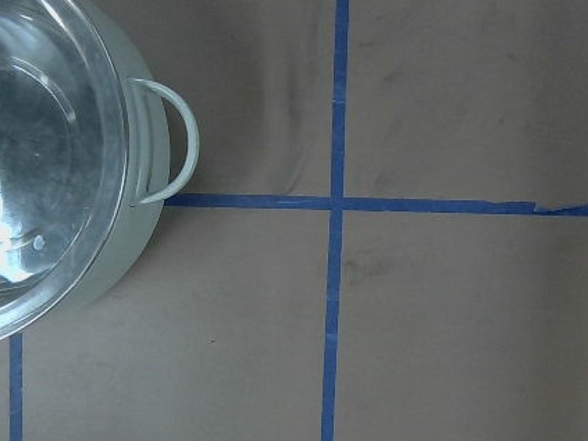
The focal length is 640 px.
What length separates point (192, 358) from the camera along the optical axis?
0.493 m

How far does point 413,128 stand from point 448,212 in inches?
2.69

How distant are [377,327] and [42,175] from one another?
0.861 feet

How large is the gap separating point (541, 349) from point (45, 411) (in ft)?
1.275

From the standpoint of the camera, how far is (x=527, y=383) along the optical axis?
1.619 ft

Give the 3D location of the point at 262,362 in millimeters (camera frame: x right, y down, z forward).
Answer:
(-25, 110, 493)

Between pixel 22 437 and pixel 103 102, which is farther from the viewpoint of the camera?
pixel 22 437

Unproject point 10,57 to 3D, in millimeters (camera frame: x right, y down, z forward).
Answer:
(-168, -96, 387)

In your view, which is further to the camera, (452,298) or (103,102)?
(452,298)

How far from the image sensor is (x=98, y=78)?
0.365 metres

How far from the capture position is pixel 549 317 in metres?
0.491

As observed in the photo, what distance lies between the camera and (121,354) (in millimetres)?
492

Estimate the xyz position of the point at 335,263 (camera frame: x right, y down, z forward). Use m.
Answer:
(0.032, 0.033, 0.490)

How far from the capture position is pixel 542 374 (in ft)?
1.618

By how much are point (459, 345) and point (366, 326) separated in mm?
74

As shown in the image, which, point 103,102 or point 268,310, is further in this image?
point 268,310

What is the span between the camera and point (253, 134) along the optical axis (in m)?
0.486

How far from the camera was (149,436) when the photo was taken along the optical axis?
49.5cm

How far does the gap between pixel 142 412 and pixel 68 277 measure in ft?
0.589

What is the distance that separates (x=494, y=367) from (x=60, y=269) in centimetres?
32.8

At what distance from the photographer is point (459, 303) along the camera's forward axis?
49.1 cm
